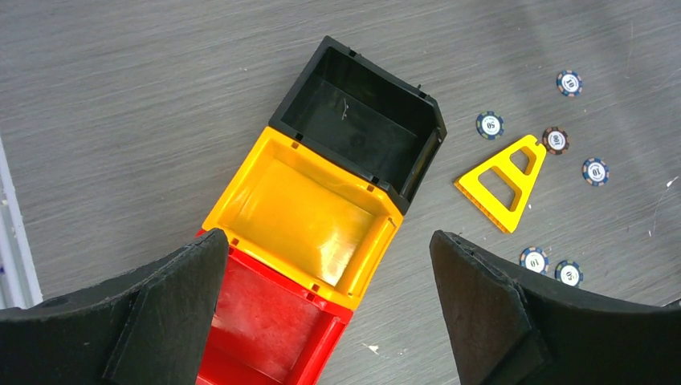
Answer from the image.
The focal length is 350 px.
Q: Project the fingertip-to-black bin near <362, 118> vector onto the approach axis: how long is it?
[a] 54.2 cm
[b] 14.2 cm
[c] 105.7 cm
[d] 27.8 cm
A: [d]
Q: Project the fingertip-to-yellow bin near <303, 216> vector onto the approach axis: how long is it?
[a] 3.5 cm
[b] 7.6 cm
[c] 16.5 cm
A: [c]
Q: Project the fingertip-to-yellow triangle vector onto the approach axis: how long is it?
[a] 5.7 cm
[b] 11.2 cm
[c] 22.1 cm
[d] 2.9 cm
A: [c]
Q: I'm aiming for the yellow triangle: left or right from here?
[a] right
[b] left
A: [a]
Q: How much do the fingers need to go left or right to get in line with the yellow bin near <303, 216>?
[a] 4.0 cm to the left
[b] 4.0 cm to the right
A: [a]
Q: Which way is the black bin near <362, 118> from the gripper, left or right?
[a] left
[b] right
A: [b]
